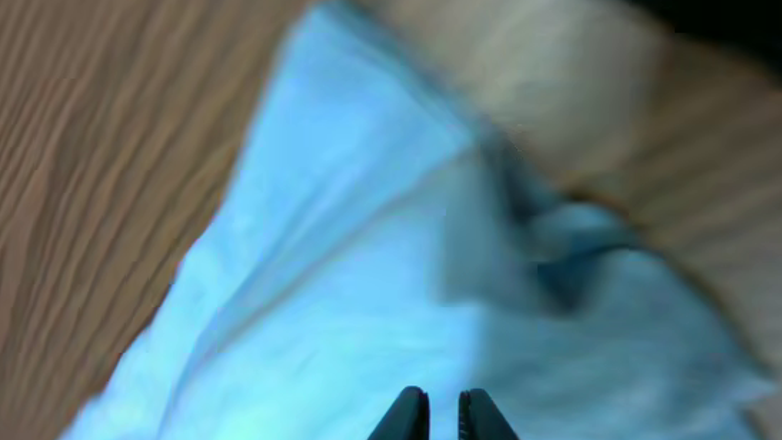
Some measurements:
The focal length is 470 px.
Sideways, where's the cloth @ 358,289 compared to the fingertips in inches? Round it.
1 to the left
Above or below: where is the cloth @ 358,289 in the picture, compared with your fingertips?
above
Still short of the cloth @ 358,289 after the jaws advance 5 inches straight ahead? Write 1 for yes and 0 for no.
0
